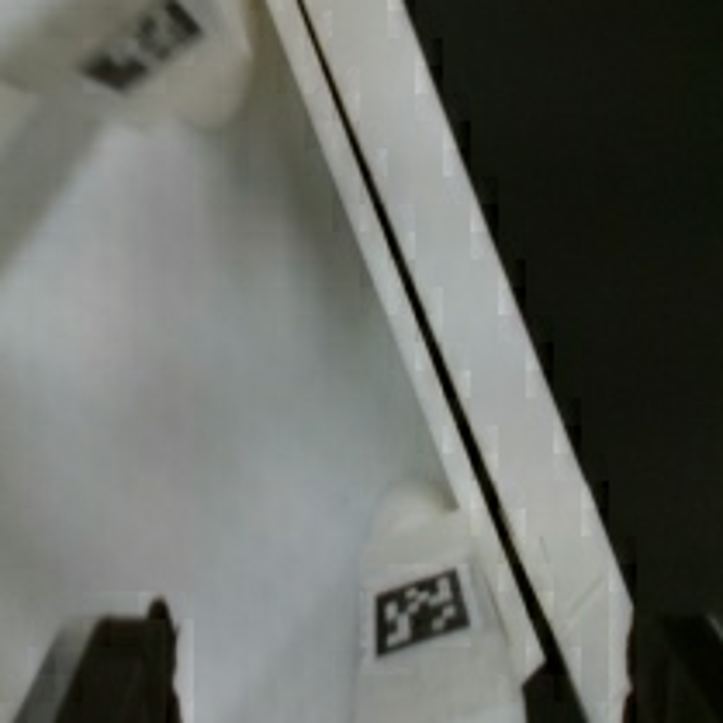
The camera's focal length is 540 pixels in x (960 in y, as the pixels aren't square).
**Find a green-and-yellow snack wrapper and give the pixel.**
I don't see the green-and-yellow snack wrapper anywhere in the frame.

**Where in the image can you see a small tag?**
column 416, row 617

**Estimate depth: the spot at column 627, row 136.**
Around 15.5 centimetres.

